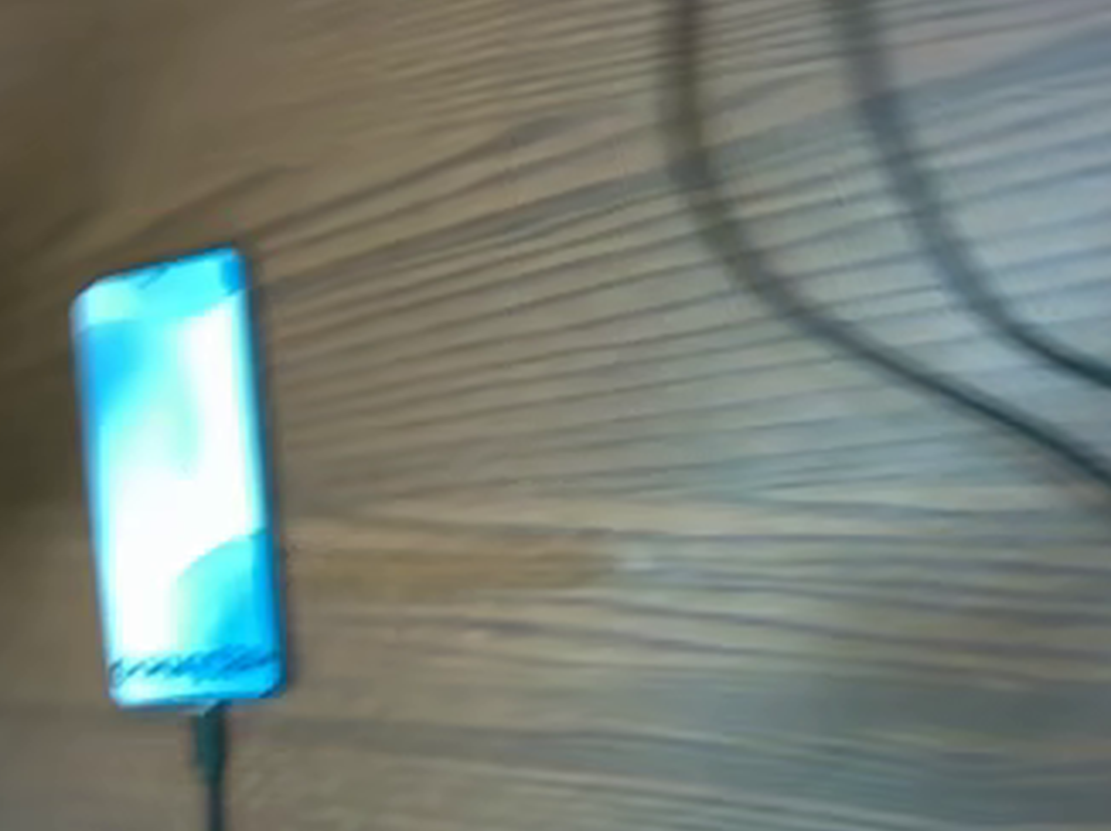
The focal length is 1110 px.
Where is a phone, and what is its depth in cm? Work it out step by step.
Pixel: (168, 359)
Opposite edges: (158, 265), (199, 703)
Size in the image = √((199 − 158)² + (703 − 265)²) = 440 px
Real size ≈ 15.7 cm
Distance from the camera = focal length × real size ÷ size in the image = 1110 × 15.7 ÷ 440 = 39.6 cm
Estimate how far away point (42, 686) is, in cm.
43.1
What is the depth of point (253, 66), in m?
0.392
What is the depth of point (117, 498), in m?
0.407
